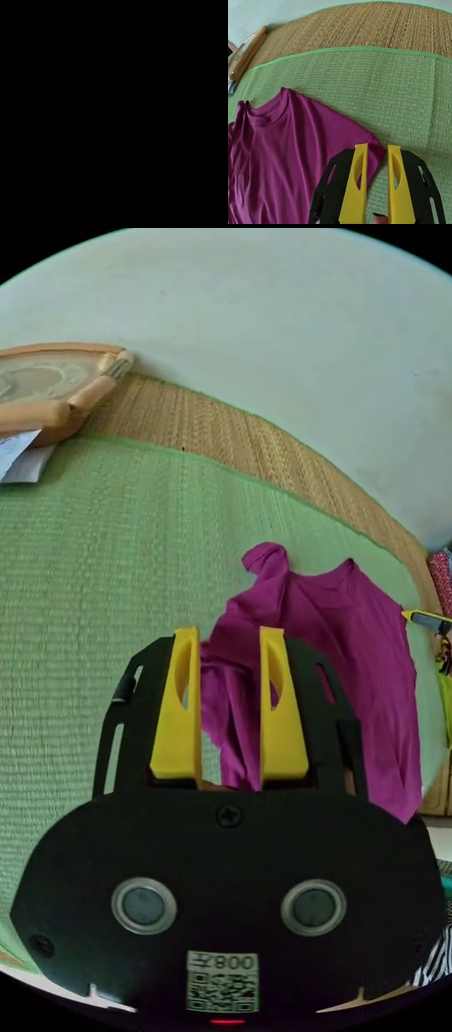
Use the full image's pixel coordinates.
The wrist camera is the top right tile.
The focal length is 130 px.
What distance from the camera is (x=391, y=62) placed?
0.297 m

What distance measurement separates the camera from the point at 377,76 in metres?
0.292

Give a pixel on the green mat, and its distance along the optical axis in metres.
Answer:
[430, 110], 0.213 metres

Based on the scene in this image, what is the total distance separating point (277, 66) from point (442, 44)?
0.583 m

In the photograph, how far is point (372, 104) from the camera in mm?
268

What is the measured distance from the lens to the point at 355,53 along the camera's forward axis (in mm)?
353

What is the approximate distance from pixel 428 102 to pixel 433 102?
1.1cm

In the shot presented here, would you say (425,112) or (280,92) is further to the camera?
(280,92)

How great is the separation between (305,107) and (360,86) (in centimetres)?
14.4

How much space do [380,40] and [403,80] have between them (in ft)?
0.545

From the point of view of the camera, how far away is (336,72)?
0.347 meters

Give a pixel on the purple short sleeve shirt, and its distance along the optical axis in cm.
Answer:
(282, 155), 30.8 cm

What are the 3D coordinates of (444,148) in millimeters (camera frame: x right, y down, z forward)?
(193, 58, 174)

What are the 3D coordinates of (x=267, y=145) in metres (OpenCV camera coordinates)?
(-0.220, 0.083, 0.344)

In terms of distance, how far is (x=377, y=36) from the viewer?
35.5 centimetres

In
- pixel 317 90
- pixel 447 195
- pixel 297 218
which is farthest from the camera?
pixel 317 90

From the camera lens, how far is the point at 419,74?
0.254 metres

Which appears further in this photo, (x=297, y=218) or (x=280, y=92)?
(x=280, y=92)

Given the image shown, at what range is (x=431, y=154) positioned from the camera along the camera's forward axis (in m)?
0.180
